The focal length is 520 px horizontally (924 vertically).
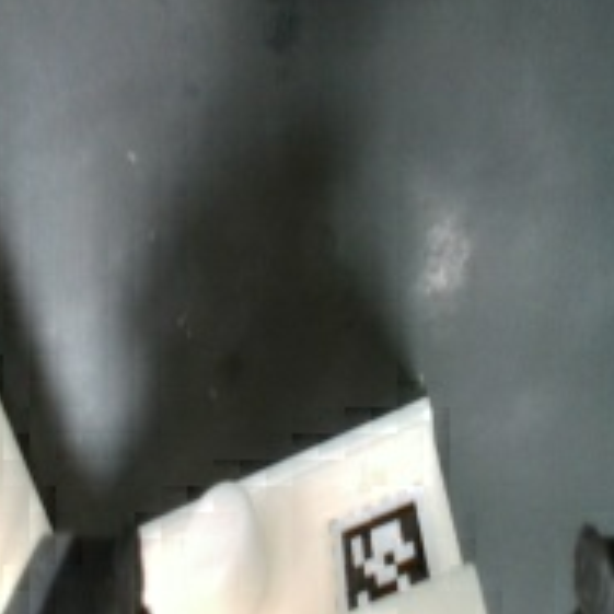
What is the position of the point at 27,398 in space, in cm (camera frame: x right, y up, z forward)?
(-7.6, -1.4, 14.5)

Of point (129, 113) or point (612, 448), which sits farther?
point (612, 448)

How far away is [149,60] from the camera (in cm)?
11.9

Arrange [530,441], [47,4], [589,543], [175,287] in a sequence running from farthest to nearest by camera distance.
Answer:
1. [530,441]
2. [175,287]
3. [47,4]
4. [589,543]

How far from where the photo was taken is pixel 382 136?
127mm

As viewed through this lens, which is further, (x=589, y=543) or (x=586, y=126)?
(x=586, y=126)

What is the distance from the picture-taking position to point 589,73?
0.124 meters

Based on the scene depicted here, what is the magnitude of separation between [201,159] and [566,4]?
88mm

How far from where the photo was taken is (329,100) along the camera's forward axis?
0.405 feet

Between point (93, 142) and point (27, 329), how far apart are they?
0.037 m

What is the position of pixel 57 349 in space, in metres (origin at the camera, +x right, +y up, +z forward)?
(-0.066, -0.006, 0.141)

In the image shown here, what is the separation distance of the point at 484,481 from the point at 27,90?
139mm

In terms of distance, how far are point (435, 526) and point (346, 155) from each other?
57mm

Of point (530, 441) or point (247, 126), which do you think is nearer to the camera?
point (247, 126)

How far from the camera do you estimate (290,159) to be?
0.127m

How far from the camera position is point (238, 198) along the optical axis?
5.11 inches

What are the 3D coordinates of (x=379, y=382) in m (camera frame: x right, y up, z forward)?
(0.021, -0.012, 0.149)

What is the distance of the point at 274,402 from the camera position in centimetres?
14.9

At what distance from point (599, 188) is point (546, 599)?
0.291 ft

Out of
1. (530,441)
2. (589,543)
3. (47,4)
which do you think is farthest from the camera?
(530,441)

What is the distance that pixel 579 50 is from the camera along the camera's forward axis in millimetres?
122

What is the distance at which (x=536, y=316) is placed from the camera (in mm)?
145

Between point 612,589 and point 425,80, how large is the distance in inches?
2.91
